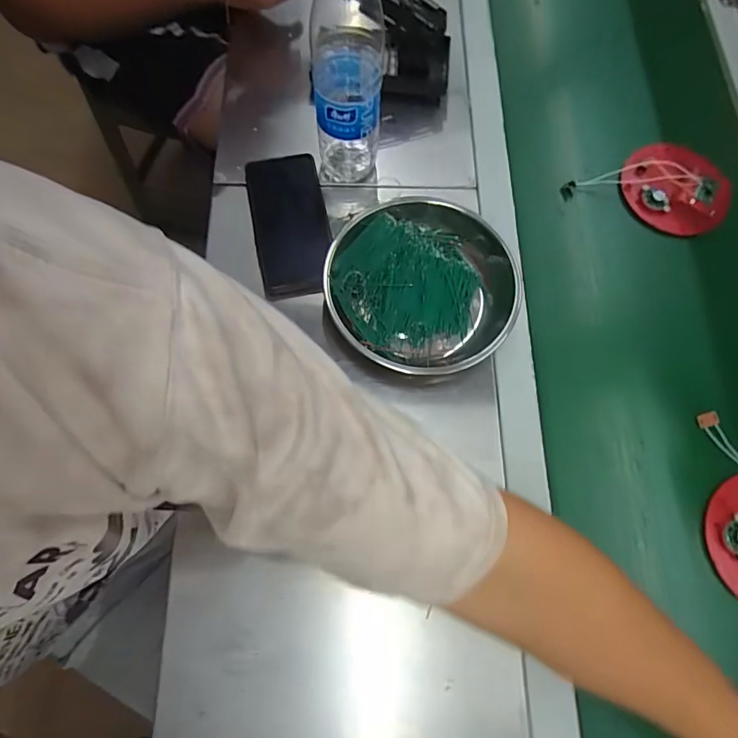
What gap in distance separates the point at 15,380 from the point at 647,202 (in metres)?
0.609

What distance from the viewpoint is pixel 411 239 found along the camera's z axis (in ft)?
1.573

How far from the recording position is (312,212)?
1.727 ft

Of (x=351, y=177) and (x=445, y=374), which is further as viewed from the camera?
(x=351, y=177)

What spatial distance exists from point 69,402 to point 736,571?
20.80 inches

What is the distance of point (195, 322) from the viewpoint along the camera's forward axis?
0.155m

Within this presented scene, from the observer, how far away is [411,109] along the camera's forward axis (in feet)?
1.952

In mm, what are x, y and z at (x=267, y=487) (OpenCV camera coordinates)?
(-41, 48, 185)

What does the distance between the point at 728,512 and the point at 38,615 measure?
619 mm

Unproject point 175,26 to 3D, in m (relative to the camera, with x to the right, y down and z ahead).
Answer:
(-0.337, -0.598, 0.806)

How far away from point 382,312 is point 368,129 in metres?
0.183

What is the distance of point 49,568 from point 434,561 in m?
0.189

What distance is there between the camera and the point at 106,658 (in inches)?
19.64

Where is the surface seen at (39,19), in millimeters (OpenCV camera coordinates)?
(-511, -542, 715)

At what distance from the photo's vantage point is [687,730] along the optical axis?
0.908 ft

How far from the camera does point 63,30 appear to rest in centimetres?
74.0

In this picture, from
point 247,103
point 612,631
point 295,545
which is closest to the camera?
point 295,545

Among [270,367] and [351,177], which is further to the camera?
[351,177]

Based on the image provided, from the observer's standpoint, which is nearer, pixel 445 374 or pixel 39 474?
pixel 39 474

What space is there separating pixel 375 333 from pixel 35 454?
34.5 centimetres

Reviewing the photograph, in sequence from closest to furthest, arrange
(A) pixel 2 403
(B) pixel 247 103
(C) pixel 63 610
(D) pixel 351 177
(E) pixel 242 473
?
(A) pixel 2 403 → (E) pixel 242 473 → (C) pixel 63 610 → (D) pixel 351 177 → (B) pixel 247 103

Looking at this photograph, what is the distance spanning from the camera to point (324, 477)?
18.9 cm

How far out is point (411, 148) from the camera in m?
0.786
